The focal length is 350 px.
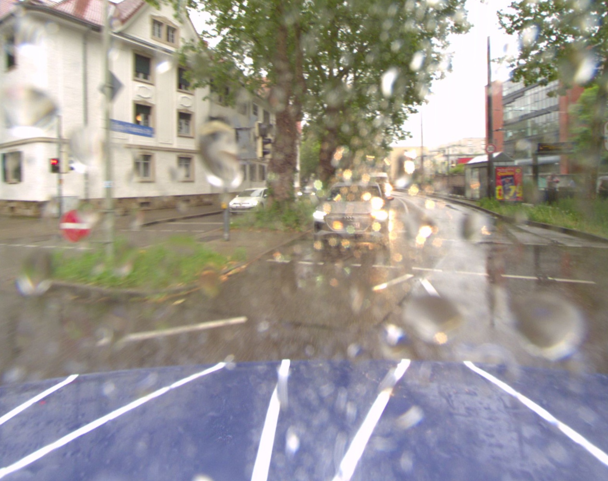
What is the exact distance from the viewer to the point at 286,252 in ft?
29.1

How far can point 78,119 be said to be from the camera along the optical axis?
1690cm

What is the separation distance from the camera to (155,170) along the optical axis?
68.3 ft

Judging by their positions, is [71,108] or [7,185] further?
[7,185]

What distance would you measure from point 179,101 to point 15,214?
36.0 ft

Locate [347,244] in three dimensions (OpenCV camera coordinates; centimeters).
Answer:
(102, 4, 875)

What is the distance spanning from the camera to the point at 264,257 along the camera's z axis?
838 centimetres

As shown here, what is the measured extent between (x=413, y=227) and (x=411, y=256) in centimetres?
568

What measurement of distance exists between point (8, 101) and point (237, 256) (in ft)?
61.5

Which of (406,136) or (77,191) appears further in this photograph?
(406,136)

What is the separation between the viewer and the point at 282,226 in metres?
12.2

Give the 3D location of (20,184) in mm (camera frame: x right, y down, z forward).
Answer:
(-14321, -2804, 16941)

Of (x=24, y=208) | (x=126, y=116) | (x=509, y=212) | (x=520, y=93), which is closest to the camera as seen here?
(x=509, y=212)

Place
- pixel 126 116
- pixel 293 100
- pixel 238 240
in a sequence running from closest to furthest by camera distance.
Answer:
1. pixel 238 240
2. pixel 293 100
3. pixel 126 116

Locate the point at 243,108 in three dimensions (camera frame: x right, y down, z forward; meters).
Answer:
(-5.42, -11.58, 29.59)

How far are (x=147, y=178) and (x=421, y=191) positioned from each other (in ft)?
108

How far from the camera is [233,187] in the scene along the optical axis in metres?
28.5

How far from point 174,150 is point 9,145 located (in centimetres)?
843

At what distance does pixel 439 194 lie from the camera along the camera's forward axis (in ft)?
117

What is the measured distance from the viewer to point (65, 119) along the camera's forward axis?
16.4m

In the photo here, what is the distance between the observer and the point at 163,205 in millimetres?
21572

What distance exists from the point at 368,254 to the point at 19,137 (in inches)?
730

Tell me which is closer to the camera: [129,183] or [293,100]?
[293,100]
